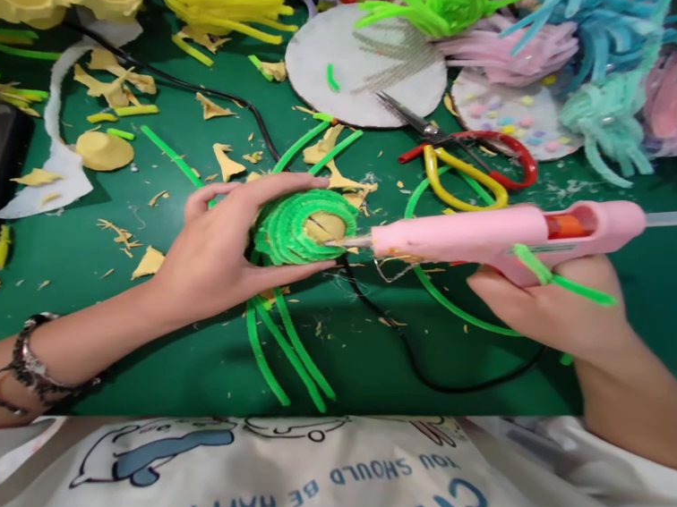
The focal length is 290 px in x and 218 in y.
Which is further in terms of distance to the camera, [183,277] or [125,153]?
[125,153]

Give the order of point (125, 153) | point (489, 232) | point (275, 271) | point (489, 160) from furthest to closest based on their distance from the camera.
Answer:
point (489, 160)
point (125, 153)
point (275, 271)
point (489, 232)

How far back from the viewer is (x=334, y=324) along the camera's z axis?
0.225 meters

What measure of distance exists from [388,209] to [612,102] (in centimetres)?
20.1

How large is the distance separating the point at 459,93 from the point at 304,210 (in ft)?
0.774

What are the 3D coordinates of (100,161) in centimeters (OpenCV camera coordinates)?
(-17.0, -8.7, 18.3)

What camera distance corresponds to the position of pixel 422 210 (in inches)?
10.16

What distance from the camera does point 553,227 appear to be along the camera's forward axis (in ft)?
0.457

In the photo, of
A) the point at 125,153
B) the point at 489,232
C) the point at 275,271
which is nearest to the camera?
the point at 489,232

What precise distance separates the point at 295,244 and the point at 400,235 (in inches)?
2.03

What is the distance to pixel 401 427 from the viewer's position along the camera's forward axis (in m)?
0.193

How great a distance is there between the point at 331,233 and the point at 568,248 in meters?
0.103

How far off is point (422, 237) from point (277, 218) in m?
0.071

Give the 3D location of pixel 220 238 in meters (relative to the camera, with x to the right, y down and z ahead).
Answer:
(-0.057, -0.009, 0.134)

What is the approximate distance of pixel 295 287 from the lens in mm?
219

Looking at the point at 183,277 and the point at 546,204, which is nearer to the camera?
the point at 183,277

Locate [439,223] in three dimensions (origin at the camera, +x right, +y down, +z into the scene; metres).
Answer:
(0.045, -0.018, 0.138)

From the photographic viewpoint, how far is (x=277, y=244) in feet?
0.492

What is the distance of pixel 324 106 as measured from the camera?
0.762ft

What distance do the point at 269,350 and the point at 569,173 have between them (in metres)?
0.339

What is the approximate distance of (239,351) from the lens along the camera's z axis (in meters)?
0.205

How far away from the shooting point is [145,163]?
0.200m

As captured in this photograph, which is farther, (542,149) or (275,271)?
(542,149)
